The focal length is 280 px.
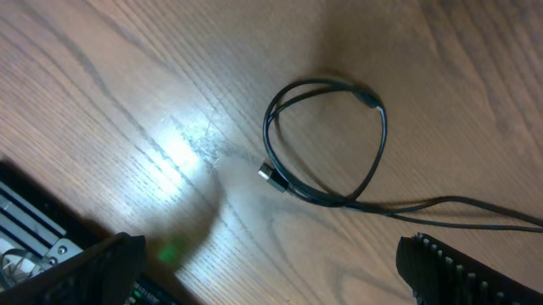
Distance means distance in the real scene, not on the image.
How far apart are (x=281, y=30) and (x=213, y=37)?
6.2cm

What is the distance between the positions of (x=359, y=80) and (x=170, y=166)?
0.680ft

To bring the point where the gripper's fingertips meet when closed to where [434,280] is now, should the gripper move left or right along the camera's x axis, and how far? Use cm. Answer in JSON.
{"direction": "right", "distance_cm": 4.9}

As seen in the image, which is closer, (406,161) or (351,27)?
(351,27)

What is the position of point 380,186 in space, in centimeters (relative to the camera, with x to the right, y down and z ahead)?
(11.0, 3.5, 28.3)

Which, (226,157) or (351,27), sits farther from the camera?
(226,157)

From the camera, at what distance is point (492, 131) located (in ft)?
0.86

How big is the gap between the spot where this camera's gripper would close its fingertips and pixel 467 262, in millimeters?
57

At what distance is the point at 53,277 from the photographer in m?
0.06

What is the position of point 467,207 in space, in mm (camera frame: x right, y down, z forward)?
(202, 57, 285)

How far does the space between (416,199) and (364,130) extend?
94 mm

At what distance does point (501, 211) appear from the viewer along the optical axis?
28.4cm

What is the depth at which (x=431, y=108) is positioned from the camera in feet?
0.85

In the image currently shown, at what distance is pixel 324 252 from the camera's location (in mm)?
307

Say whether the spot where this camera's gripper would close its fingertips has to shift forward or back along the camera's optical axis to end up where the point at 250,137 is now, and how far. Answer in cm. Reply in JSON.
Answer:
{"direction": "forward", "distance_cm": 18.0}

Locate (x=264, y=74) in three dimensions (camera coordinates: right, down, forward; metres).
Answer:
(-0.009, -0.073, 0.258)

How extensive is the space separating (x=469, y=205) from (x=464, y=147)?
0.06 m

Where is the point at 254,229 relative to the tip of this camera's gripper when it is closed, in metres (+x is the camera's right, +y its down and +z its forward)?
(-0.020, 0.050, 0.208)

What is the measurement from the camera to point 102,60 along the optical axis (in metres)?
0.26

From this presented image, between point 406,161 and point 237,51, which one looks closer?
point 237,51

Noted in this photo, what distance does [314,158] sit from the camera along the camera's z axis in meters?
0.28

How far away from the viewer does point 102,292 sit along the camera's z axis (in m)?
0.08

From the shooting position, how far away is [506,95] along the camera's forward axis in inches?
9.94

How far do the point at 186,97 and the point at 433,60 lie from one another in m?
0.23

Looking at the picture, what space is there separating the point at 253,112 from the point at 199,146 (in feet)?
0.22
